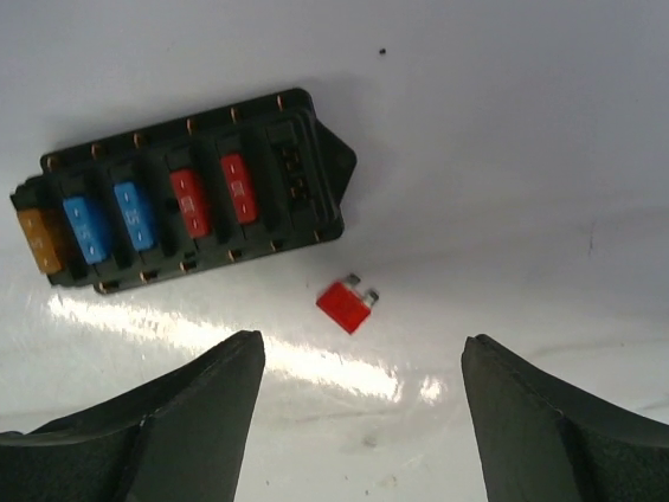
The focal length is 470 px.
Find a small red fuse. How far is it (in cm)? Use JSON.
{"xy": [187, 184], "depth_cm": 13.1}
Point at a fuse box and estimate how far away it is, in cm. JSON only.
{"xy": [238, 182], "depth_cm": 13.1}
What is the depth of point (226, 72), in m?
0.155
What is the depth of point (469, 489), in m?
0.209
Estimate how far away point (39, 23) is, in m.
0.150
